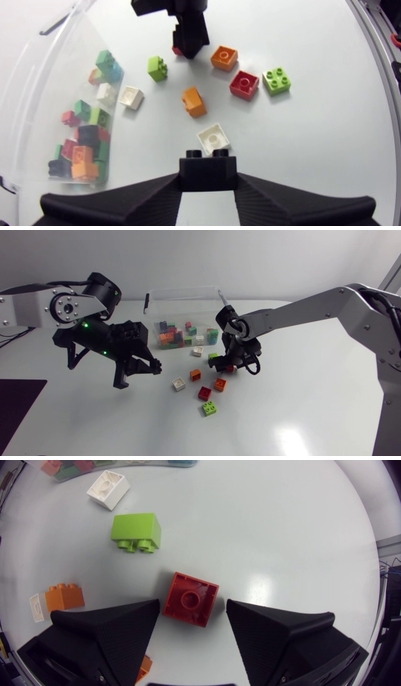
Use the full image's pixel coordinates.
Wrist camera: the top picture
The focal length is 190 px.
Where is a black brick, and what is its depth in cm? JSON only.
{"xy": [209, 164], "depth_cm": 10.3}
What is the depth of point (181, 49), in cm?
26.1
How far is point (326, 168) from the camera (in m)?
0.211
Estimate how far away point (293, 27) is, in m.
0.295
